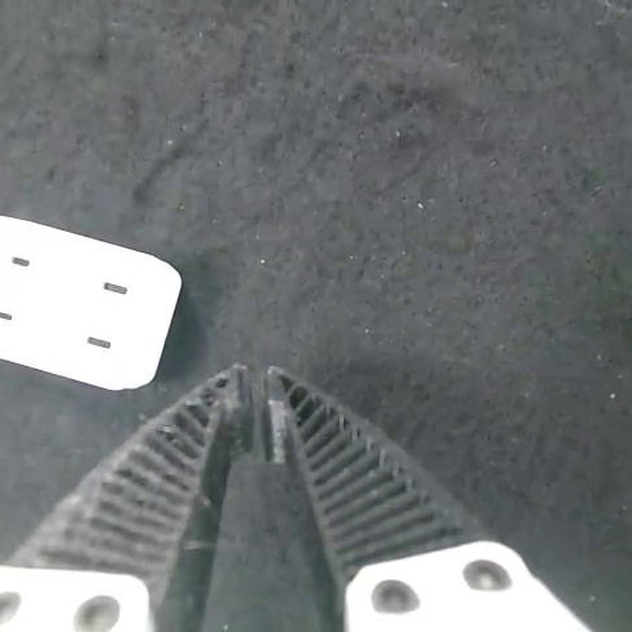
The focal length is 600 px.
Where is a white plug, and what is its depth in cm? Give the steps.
Position in the image: (55, 302)
Edges: (23, 364), (60, 230)
Size in the image = √((60 - 23)² + (364 - 230)²) = 139 px
Physical size ≈ 3.0 cm
Depth = focal length · physical size / size in the image = 600 · 3.0 / 139 = 12.9 cm
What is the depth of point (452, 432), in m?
0.149
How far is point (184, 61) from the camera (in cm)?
15.4
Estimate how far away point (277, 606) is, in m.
0.143
